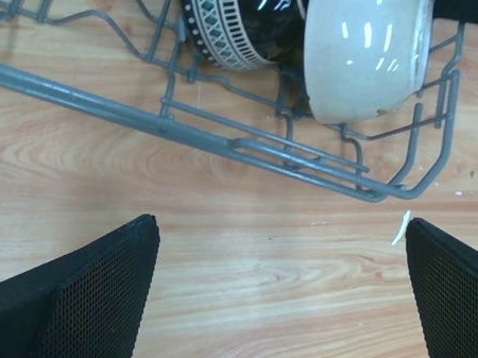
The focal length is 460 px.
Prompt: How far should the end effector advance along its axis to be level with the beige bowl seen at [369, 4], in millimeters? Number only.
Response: 162

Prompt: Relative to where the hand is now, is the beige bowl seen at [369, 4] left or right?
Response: right

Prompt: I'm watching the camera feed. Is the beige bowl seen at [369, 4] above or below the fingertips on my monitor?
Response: above

